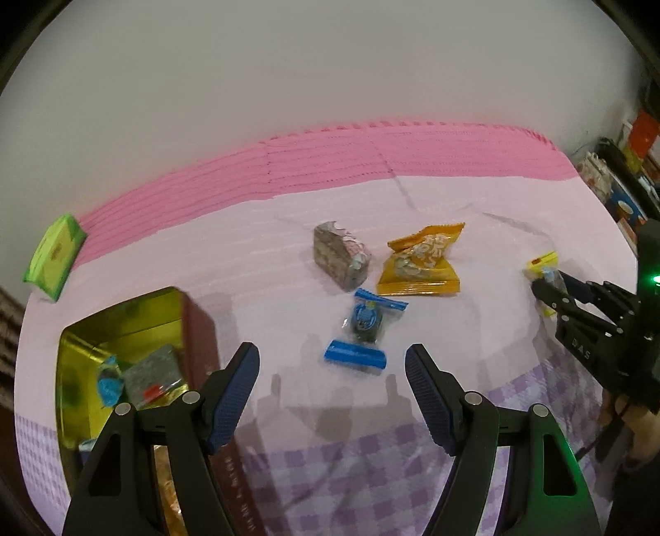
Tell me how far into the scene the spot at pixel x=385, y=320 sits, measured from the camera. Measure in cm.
About 18.8 cm
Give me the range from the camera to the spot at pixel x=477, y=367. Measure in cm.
About 16.1 cm
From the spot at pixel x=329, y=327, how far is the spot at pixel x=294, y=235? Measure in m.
About 0.097 m
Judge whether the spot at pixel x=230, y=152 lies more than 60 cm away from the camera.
Nope
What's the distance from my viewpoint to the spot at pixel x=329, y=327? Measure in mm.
About 188 mm
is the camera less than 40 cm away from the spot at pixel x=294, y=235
Yep
